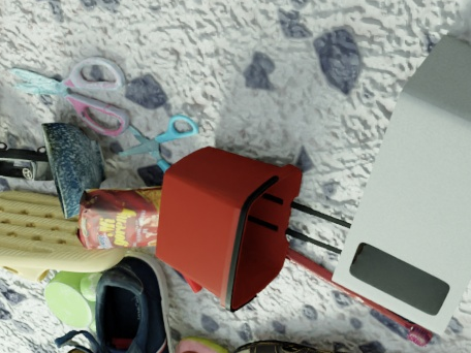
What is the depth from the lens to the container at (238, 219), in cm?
98.8
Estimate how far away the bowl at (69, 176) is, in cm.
110.3
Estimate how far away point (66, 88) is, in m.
1.07
